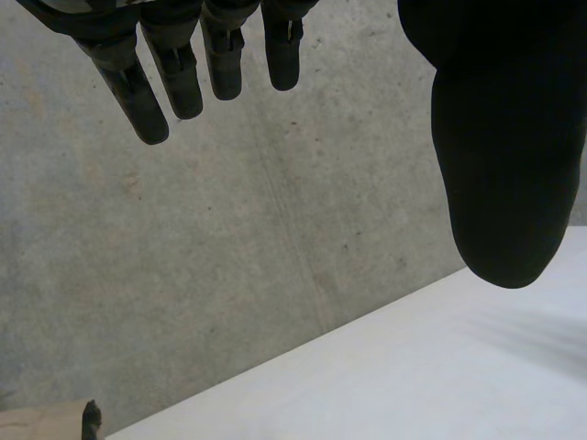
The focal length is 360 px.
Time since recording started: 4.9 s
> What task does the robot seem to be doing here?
Unclear; it isn't visibly holding anything
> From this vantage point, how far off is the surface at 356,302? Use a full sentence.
The distance between the lens and the surface at 356,302 is 29.8 inches.
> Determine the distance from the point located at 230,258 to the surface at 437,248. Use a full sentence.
The estimated distance from the surface at 437,248 to the point located at 230,258 is 18.3 inches.
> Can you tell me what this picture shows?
Dark robotic fingers hang into view from the top over a grey concrete-like surface and a plain white surface, with part of a tan object at the bottom left.
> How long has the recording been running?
4.9 s
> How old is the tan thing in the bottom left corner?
Can't tell from the photo
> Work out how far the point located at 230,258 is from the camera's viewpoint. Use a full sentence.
From the lens, the point located at 230,258 is about 26.9 inches away.
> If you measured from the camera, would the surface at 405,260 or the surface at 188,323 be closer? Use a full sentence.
Comparing the surface at 405,260 and the surface at 188,323, the smaller distance from the camera belongs to the surface at 188,323.
